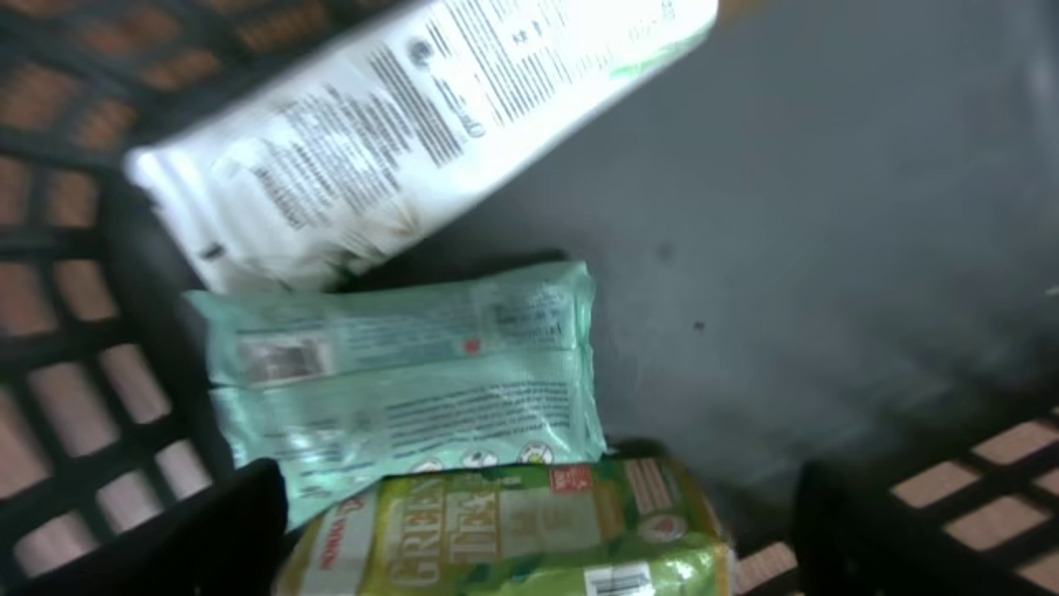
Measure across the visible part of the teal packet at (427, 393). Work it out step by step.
Real size ≈ 12.2 cm
Endpoints: (218, 410), (590, 380)
Size in pixels = sqrt((590 - 218)^2 + (410 - 380)^2) = 373 px
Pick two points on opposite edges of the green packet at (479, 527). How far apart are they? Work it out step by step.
Real size ≈ 13.4 cm
Endpoints: (308, 527), (718, 527)
Size in pixels = 718 - 308 = 410 px
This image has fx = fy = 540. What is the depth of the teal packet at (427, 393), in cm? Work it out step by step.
Distance = focal length * real size / size in pixels = 540 * 12.2 / 373 = 17.7 cm
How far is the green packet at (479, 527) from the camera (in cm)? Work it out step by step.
Distance = focal length * real size / size in pixels = 540 * 13.4 / 410 = 17.6 cm
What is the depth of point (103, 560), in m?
0.06
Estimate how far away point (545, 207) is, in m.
0.20
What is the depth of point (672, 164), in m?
0.20
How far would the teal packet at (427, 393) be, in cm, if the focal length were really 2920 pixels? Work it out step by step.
Distance = focal length * real size / size in pixels = 2920 * 12.2 / 373 = 95.5 cm
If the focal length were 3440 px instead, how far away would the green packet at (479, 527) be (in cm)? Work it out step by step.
Distance = focal length * real size / size in pixels = 3440 * 13.4 / 410 = 112.4 cm
